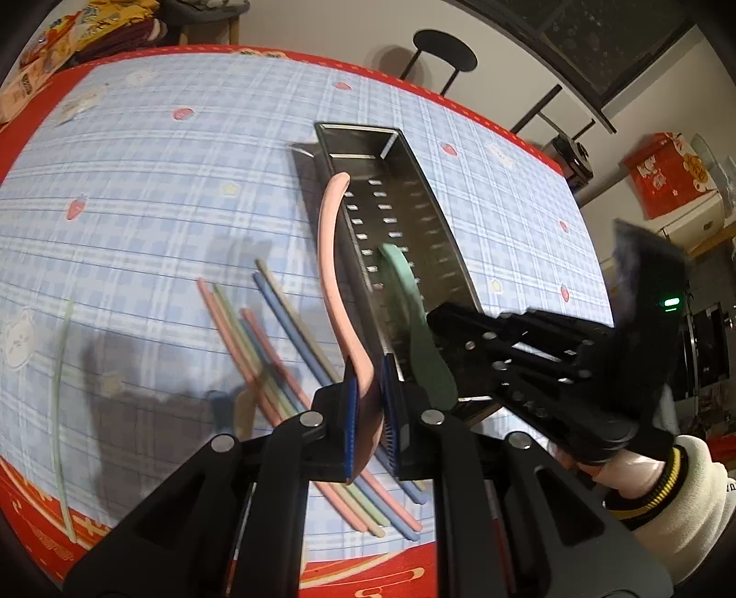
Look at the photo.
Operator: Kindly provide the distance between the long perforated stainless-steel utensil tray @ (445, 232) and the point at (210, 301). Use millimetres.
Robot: 197 mm
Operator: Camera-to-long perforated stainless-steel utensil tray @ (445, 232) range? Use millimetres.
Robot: 235 mm
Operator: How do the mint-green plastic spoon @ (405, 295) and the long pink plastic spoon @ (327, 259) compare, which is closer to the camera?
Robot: The long pink plastic spoon
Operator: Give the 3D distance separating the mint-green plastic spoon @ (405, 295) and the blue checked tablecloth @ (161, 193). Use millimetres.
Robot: 233 mm
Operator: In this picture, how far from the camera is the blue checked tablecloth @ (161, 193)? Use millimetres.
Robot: 191 mm
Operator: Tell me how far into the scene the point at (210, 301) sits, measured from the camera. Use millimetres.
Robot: 182 mm
